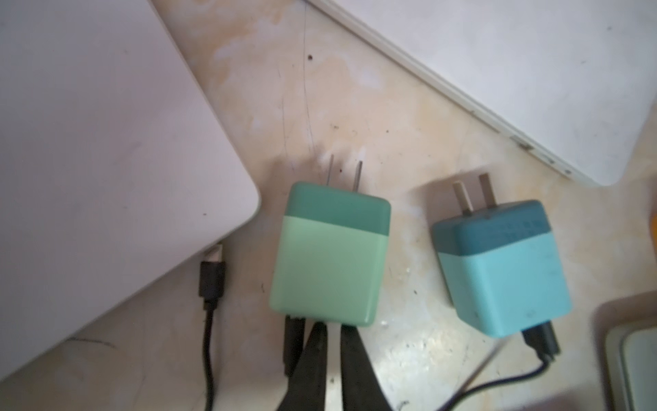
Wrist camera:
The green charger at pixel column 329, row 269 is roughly 4.0 cm across.
